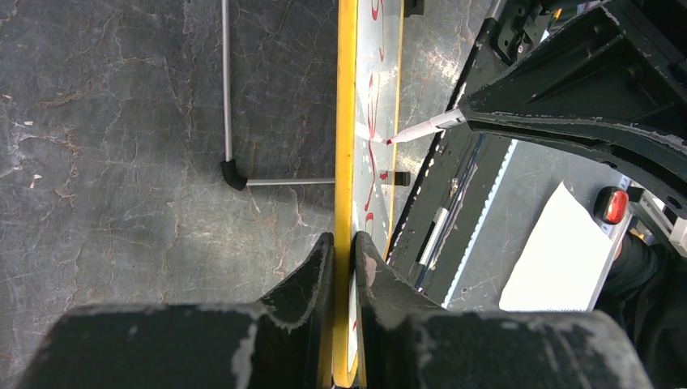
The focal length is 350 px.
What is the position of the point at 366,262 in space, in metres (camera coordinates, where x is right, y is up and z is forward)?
(0.005, -0.020, 0.105)

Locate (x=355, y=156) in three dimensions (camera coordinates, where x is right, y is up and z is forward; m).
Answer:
(0.002, 0.013, 0.119)

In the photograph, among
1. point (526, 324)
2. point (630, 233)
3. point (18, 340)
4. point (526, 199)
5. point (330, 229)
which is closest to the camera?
point (526, 324)

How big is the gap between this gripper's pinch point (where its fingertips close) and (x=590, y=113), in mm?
130

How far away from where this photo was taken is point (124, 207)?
23.5cm

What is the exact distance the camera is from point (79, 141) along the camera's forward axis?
8.46 inches

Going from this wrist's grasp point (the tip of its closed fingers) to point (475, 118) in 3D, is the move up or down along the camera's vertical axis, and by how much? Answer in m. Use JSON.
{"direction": "up", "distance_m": 0.063}

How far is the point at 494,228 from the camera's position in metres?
0.461

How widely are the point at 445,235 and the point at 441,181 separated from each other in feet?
0.217

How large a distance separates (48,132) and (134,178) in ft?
0.170

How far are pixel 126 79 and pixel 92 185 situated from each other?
0.235 feet

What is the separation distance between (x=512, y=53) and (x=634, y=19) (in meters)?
0.262

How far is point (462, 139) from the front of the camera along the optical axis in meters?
0.397

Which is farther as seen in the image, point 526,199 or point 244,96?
point 526,199

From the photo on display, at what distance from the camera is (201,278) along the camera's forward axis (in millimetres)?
274

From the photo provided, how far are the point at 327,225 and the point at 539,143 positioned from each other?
0.192 meters

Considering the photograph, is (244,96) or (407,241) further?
(407,241)

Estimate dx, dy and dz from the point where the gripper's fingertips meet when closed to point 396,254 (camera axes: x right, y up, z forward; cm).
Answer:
(5.3, -4.6, 23.2)

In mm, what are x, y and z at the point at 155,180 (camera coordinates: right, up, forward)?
(-135, 11, 242)

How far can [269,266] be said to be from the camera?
30.3 centimetres

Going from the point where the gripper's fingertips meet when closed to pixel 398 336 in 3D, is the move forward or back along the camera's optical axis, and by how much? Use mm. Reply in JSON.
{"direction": "back", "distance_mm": 115}

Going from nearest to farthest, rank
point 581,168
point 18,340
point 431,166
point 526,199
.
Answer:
1. point 18,340
2. point 431,166
3. point 526,199
4. point 581,168

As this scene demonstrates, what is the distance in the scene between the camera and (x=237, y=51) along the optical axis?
0.252 metres

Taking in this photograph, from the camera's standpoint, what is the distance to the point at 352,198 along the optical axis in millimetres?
120

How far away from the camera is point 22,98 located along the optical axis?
19.7 centimetres

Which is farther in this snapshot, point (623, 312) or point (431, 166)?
point (623, 312)

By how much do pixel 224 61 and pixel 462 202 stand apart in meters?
0.295
